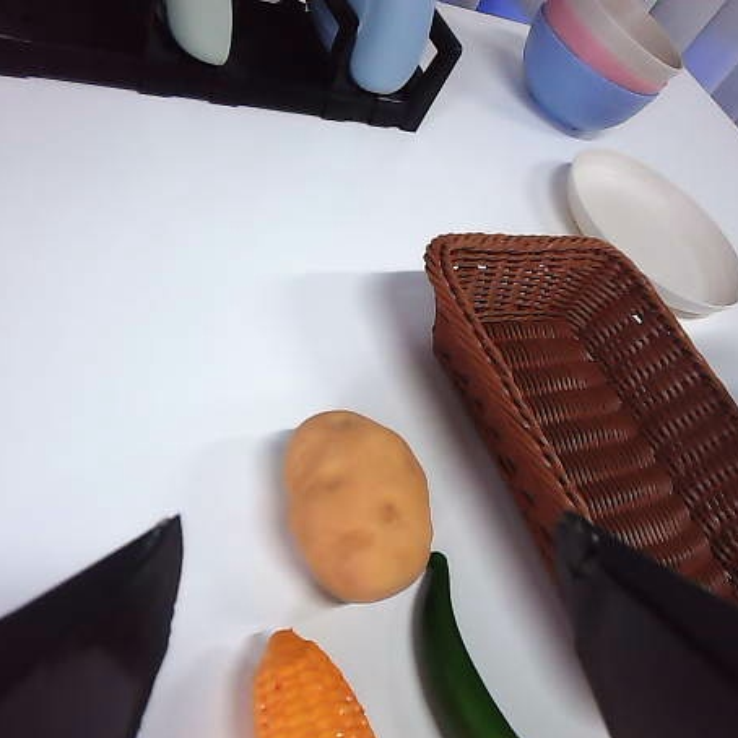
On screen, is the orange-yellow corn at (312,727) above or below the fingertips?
The orange-yellow corn at (312,727) appears below the fingertips in the image.

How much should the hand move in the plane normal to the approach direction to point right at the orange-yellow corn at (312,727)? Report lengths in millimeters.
Move 20 millimeters left and 130 millimeters down.

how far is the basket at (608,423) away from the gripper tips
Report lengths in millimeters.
389 millimeters, roughly.

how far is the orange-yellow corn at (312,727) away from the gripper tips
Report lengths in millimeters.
158 millimeters, roughly.

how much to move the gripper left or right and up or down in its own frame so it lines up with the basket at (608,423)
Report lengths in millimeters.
You'd move 158 millimeters right and 119 millimeters down.

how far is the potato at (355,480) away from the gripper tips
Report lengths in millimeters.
183 millimeters, roughly.

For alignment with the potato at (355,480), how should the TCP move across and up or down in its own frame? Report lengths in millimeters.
Shift 6 millimeters left and 74 millimeters down.

